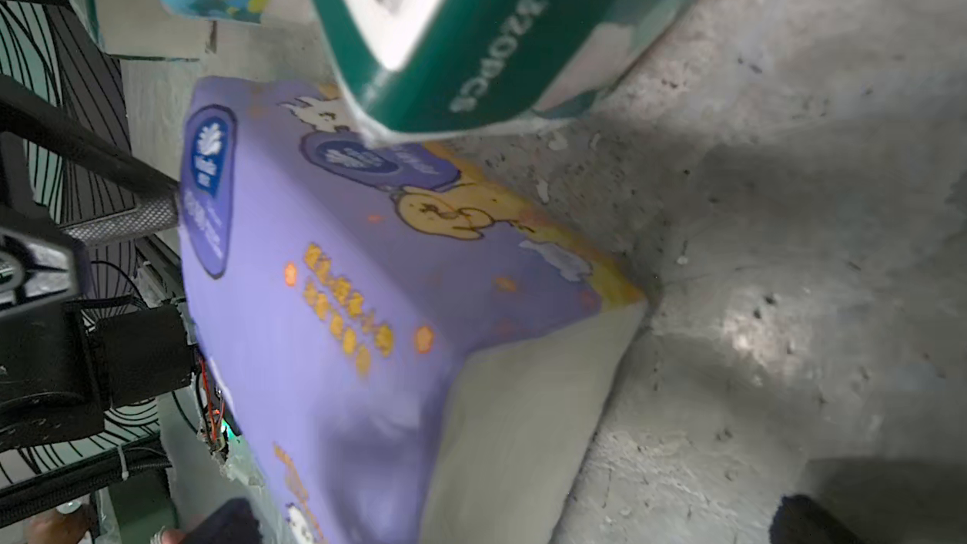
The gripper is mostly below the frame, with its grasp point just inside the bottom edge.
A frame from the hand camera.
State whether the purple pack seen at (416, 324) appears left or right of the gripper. left
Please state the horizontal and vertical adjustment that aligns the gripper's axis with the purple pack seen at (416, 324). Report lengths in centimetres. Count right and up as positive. (-1.6, 3.5)
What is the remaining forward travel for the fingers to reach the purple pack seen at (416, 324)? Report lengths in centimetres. 1.0
